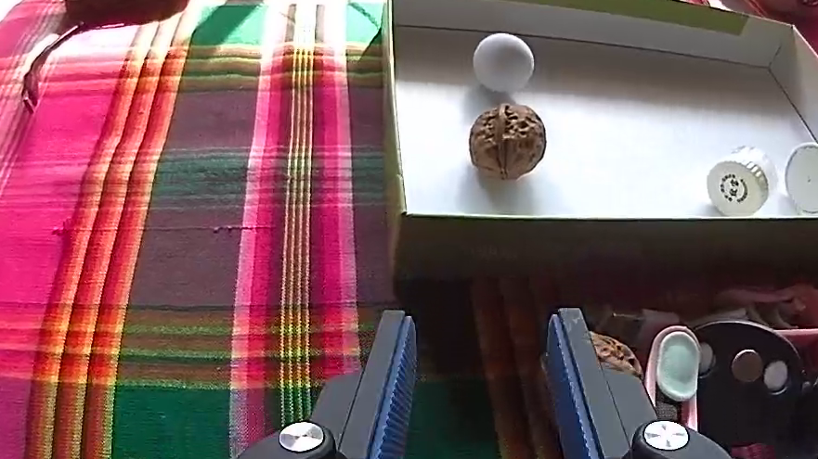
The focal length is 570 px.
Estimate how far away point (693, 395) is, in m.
0.150
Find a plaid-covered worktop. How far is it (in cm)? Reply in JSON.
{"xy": [90, 257], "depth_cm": 16.2}
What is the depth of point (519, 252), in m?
0.176
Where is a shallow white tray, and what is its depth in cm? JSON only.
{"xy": [629, 243], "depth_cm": 18.0}
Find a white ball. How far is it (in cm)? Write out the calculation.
Position in the image: (503, 59)
Endpoints: (475, 51), (531, 76)
Apparent size = √((531 − 475)² + (76 − 51)²) = 61 px
True size ≈ 2.6 cm
Distance = focal length × true size / apparent size = 570 × 2.6 / 61 = 24.3 cm
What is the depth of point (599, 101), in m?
0.265
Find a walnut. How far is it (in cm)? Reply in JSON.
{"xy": [508, 143], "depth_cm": 20.2}
